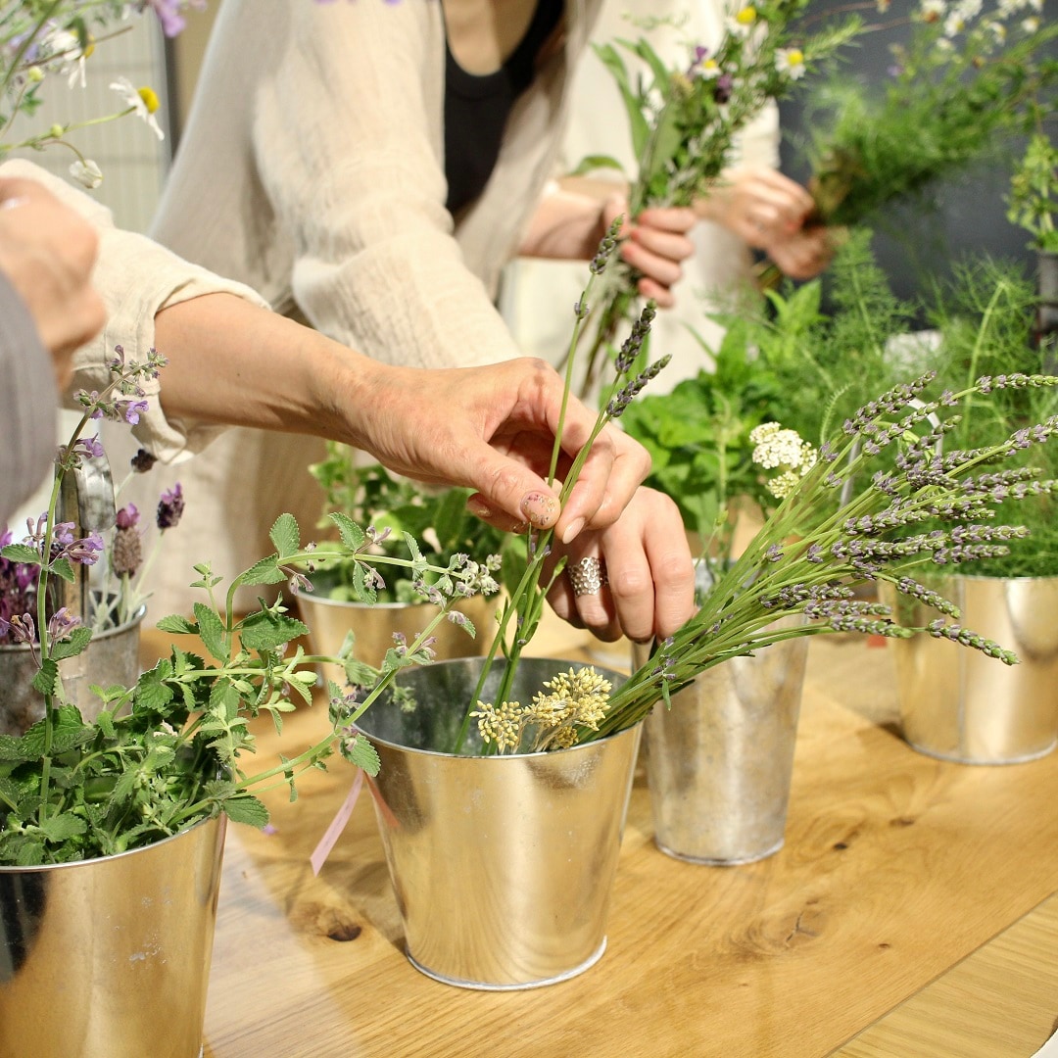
In the real scene, the metal bucket seen at (x=497, y=836) and point (x=329, y=237) are separated by 46 cm, point to point.
In camera coordinates, point (x=236, y=305) has a depth of 94 cm.
A string stretched from point (x=1032, y=660) to point (x=269, y=860) would measure 46 cm.
In this image, the depth of the metal bucket seen at (x=497, y=836) is roughly 80 cm.
Point (x=269, y=860) sits 94 cm from the camera.
Seen from the camera, point (x=1032, y=660) lies at a depth of 106 cm.
